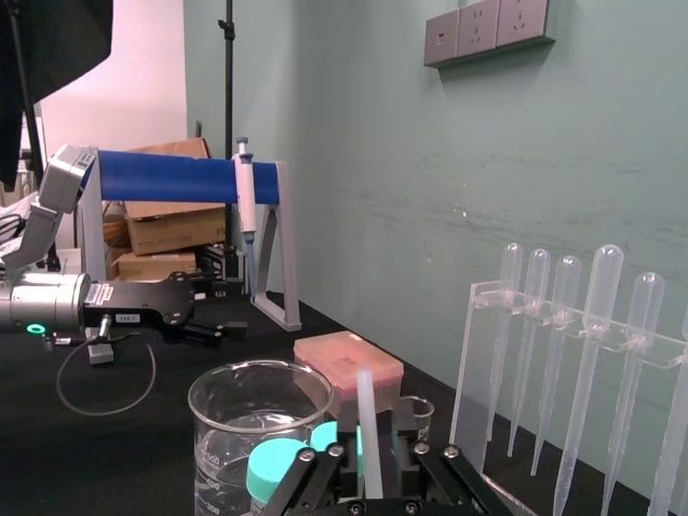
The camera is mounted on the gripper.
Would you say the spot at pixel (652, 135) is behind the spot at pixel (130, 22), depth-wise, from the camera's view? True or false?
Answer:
False
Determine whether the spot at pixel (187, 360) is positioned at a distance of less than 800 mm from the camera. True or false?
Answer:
True
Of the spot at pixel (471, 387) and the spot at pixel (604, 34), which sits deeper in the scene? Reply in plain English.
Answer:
Comparing the spot at pixel (471, 387) with the spot at pixel (604, 34), the object at greater depth is the spot at pixel (604, 34).
